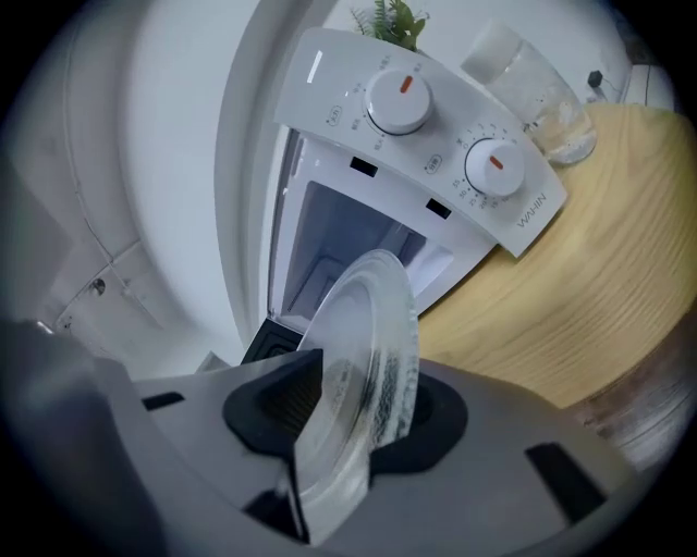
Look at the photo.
Of the two, point (465, 322) and point (406, 172), which is closest to the camera?

point (406, 172)

Give an estimate of the distance between point (359, 152) and point (474, 265). (Unit: centimetres)

17.0 cm

Depth reading at point (359, 152) (centimetres)?

10.4 cm

the camera and point (355, 127) less than 4 cm apart? (Y/N)

N

